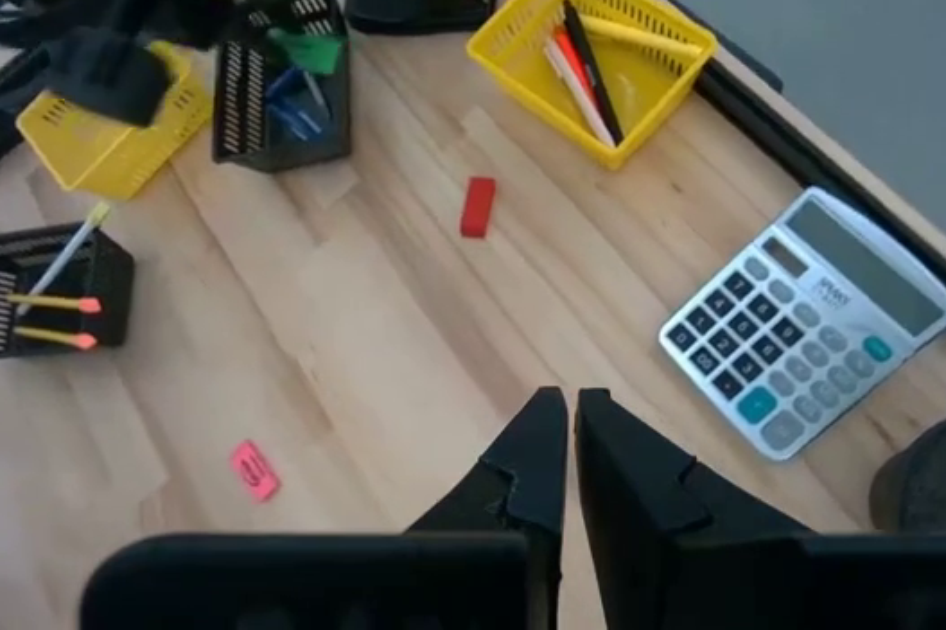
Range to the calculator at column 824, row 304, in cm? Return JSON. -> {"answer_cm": 37.3}
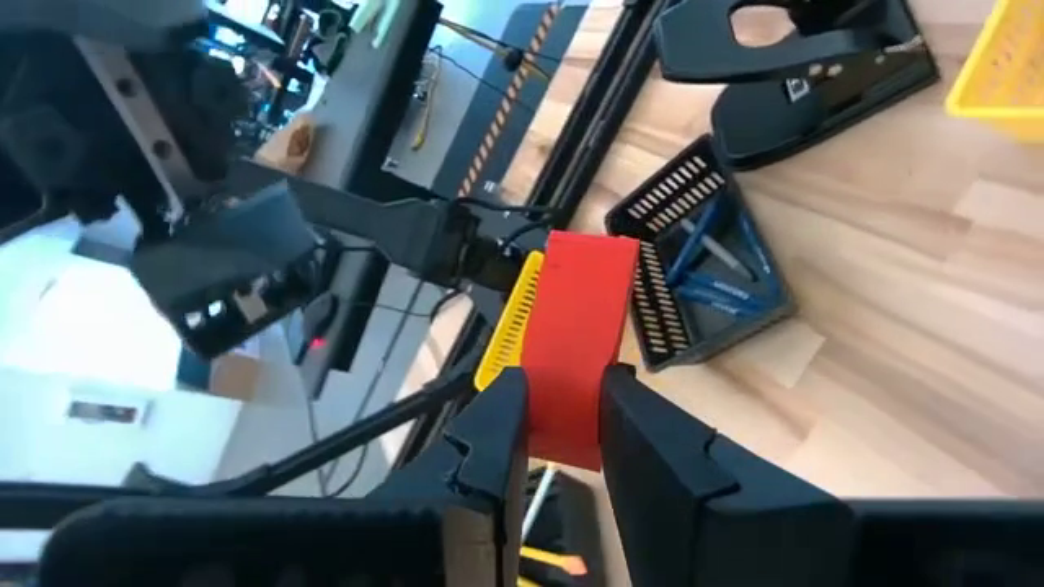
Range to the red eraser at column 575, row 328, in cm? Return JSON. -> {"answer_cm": 10.9}
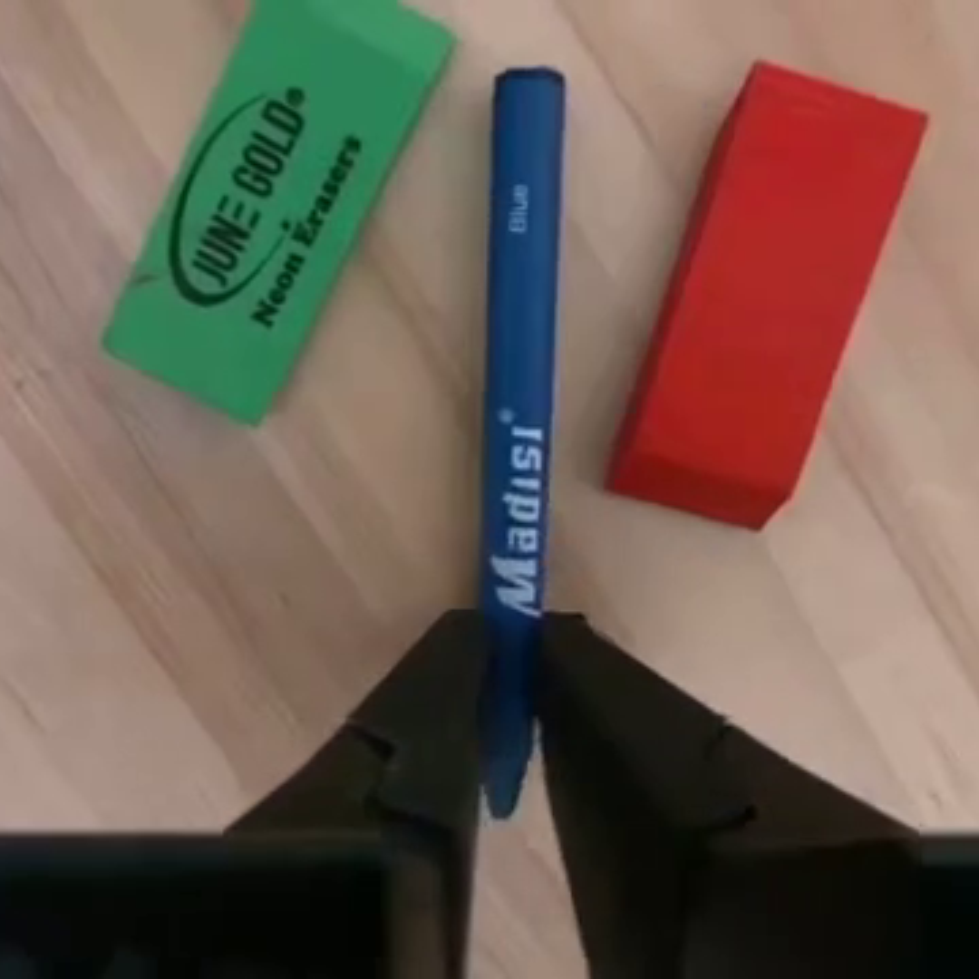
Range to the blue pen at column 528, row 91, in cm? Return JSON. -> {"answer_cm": 9.2}
